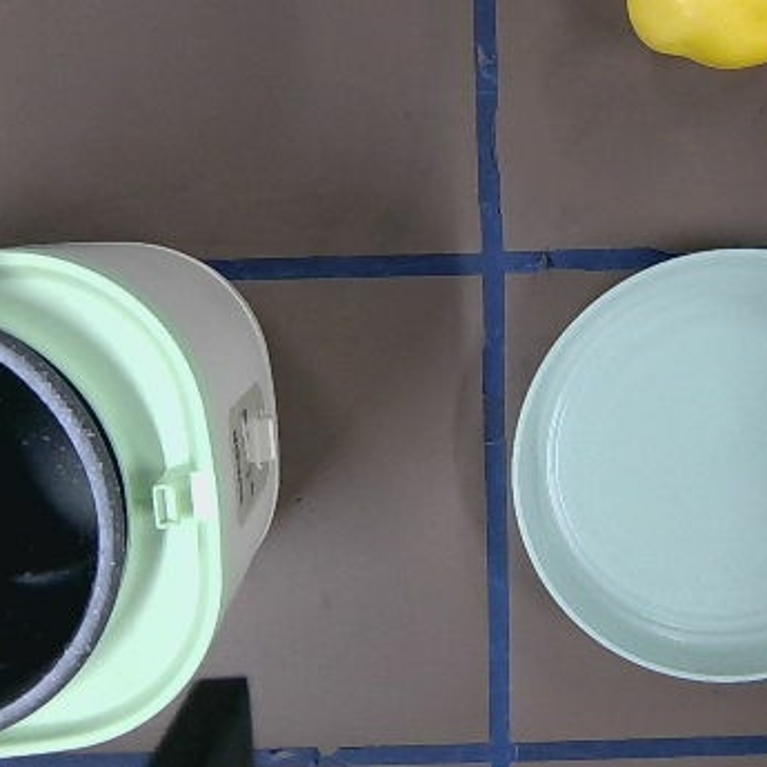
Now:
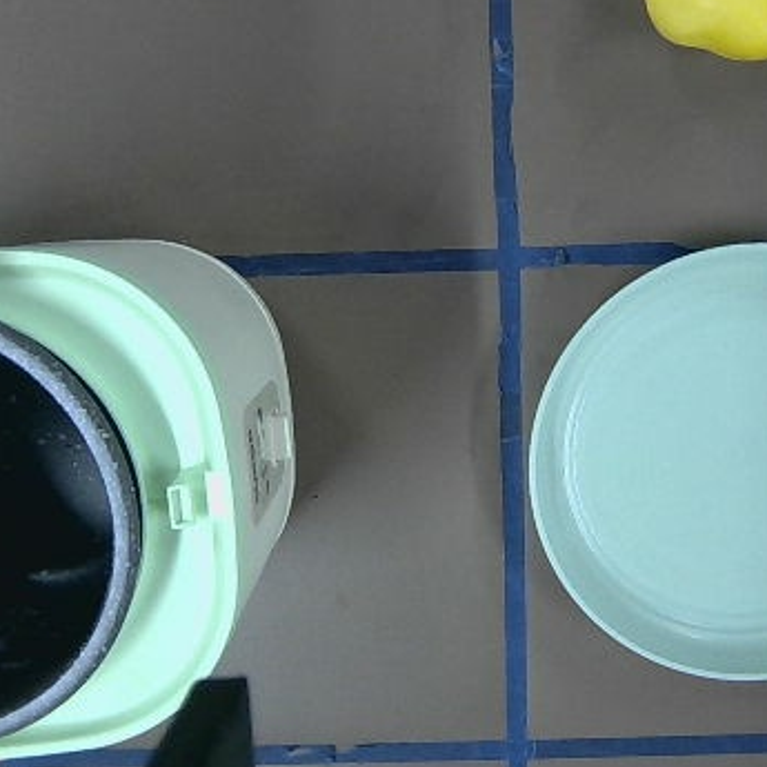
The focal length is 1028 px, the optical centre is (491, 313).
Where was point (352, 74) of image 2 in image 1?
[337, 79]
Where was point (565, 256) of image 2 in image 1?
[548, 261]
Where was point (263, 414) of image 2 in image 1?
[248, 416]
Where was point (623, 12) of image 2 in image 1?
[606, 20]
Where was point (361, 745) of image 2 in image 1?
[344, 748]
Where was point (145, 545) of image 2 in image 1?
[130, 545]
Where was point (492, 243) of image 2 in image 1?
[476, 248]
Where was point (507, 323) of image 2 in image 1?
[491, 327]
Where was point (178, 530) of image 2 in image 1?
[163, 529]
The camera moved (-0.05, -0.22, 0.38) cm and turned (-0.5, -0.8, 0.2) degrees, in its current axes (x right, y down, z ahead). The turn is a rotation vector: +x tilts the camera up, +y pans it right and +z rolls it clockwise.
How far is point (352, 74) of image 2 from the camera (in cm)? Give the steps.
In image 1: (337, 79)
Lens distortion: small
Corrected for the turn = (337, 79) rotated by (0.5, 0.8, -0.2) degrees = (351, 71)
Disparity in y = 71 − 74 = -3 px, too small to triangulate
Estimated depth ≈ 46.1 cm
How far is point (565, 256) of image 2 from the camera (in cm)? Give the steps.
In image 1: (548, 261)
Lens distortion: small
Corrected for the turn = (548, 261) rotated by (0.5, 0.8, -0.2) degrees = (562, 252)
Disparity in y = 252 − 256 = -4 px, too small to triangulate
Estimated depth ≈ 47.1 cm
